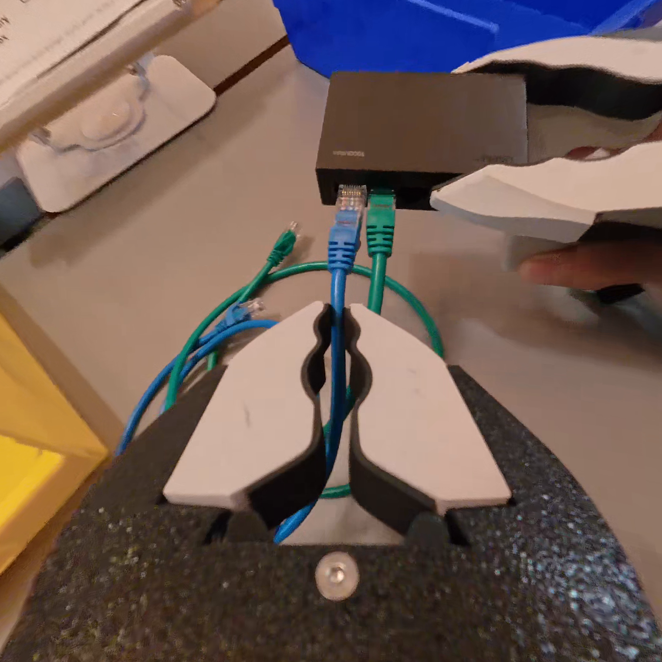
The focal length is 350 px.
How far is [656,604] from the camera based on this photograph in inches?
6.22

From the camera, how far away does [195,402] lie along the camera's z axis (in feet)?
0.272

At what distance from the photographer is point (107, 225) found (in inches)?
14.09

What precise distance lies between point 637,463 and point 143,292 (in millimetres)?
366

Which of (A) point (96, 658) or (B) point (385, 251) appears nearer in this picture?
(A) point (96, 658)

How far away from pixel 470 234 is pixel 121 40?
1.019 ft

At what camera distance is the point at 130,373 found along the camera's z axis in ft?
0.917

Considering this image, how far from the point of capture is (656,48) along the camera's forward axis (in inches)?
5.40

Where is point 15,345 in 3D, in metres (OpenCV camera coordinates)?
(-0.258, 0.012, 0.294)

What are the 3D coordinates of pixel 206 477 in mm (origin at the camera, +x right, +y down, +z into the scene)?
(-23, 27, 66)

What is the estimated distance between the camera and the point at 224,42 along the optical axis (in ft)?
1.485

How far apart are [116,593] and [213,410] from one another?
3.6 cm

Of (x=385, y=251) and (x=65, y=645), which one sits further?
(x=385, y=251)

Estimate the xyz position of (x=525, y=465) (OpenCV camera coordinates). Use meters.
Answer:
(0.038, 0.026, 0.067)

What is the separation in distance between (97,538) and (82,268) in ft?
1.171

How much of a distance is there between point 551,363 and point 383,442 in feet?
0.613

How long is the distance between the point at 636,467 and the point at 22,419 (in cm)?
33.5

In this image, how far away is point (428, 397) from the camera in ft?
0.273

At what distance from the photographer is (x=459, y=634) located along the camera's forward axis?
43mm

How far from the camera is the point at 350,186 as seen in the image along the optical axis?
0.148 meters
